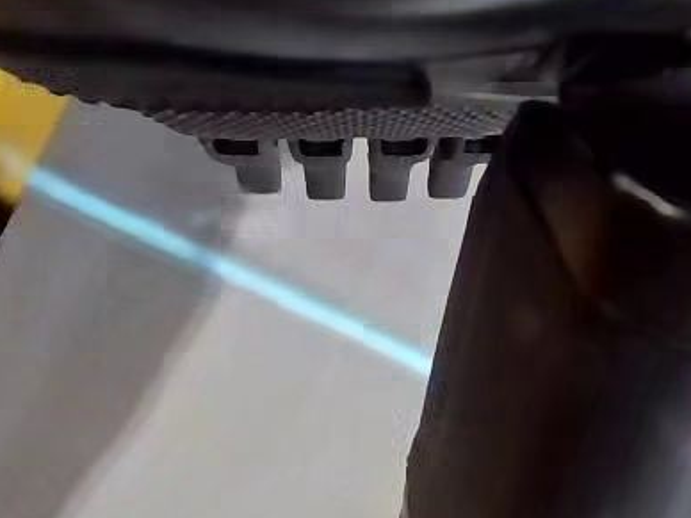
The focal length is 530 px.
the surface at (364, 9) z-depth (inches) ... 2
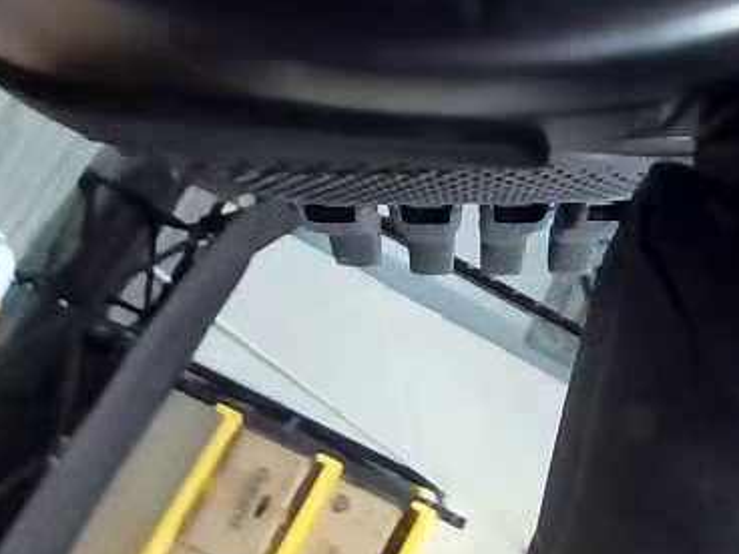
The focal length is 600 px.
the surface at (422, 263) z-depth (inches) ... 6
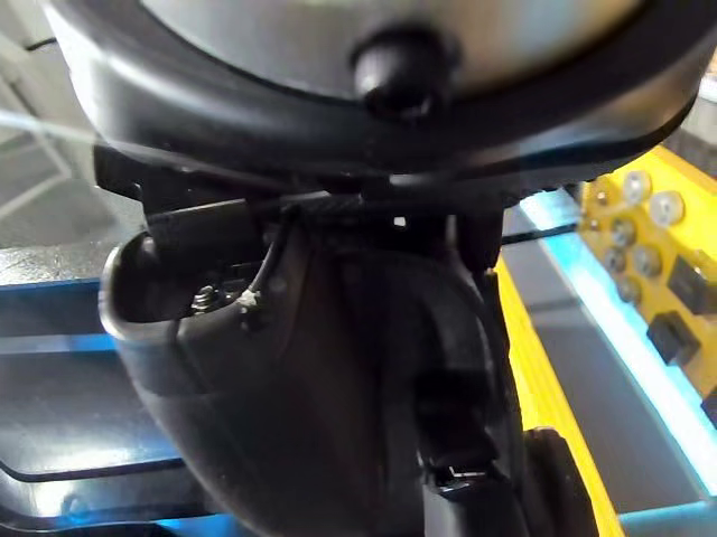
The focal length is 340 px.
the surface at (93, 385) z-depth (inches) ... 4
